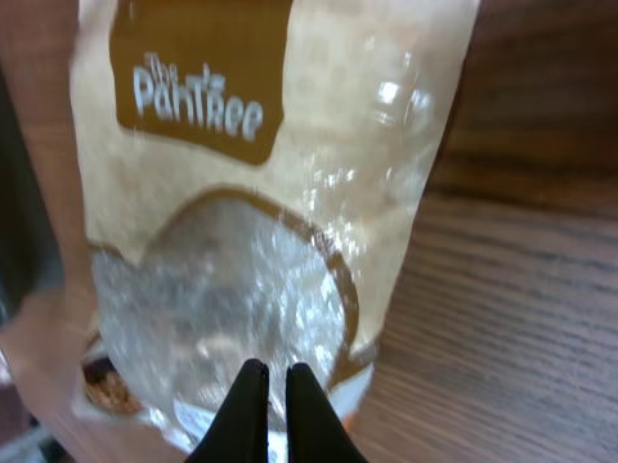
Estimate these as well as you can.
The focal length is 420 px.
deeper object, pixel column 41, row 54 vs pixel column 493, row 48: pixel column 41, row 54
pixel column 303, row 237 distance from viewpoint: 131 mm
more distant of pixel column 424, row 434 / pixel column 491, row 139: pixel column 424, row 434
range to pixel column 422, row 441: 152 mm
